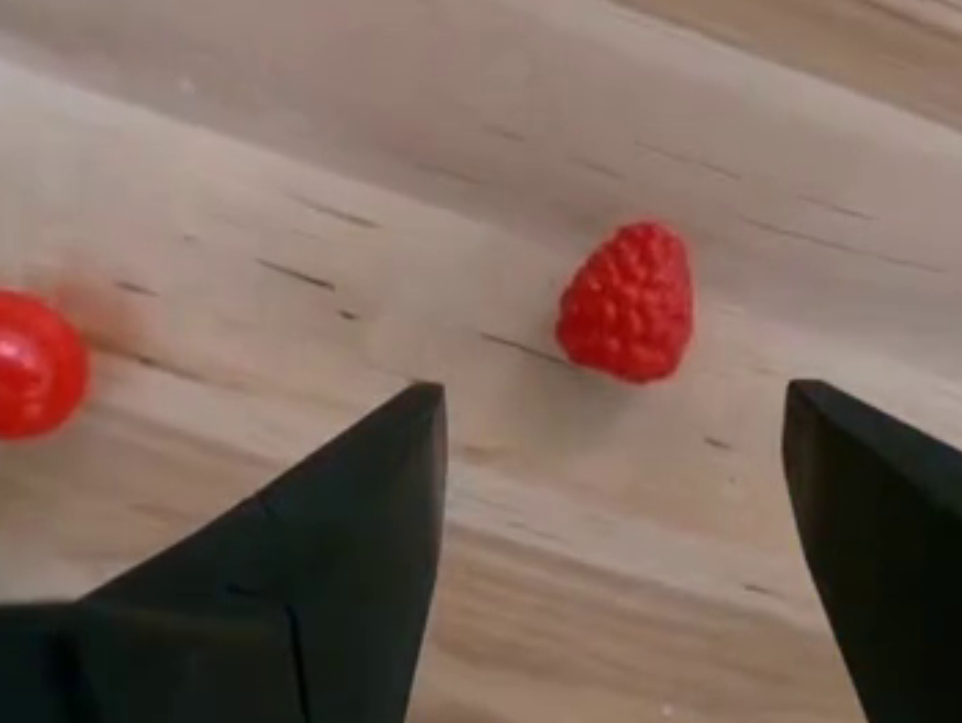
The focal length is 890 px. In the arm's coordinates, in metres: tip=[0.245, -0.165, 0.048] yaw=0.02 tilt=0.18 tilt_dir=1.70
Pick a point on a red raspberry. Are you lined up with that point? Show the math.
Red raspberry: at (625, 323)
Where the gripper would land: (611, 335)
Error right in the image ≈ 0.002 m
Error up in the image ≈ 0.003 m
Image right, in the arm's axes = (cos(yaw), sin(yaw)) = (cos(0.02), sin(0.02)) = (1.000, 0.020)
Image up, in the arm's axes = (-sin(yaw), cos(yaw)) = (-0.020, 1.000)
Move = error right × image right + error up × image up = 0.002 × (1.000, 0.020) + 0.003 × (-0.020, 1.000) = (0.002, 0.003) m
Goal = tip + move = (0.245, -0.165) + (0.002, 0.003) = (0.247, -0.162) m
Distance to move = √(0.002² + 0.003²) = 0.004 m
Lined up (within 0.02 m)? 0.004 < 0.02, so yes
